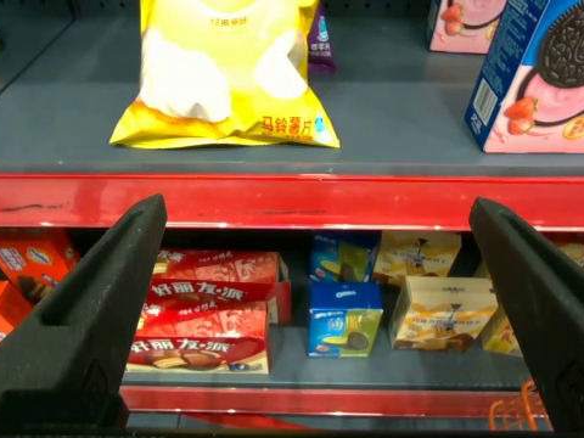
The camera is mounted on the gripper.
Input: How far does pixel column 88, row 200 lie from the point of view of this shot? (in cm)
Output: 29.2
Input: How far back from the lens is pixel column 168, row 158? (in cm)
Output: 28.9
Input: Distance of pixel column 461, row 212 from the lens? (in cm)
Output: 29.2
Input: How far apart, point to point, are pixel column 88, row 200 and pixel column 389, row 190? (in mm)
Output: 221
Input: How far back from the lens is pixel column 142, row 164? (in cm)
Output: 28.6
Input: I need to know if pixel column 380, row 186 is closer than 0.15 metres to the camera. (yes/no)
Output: No
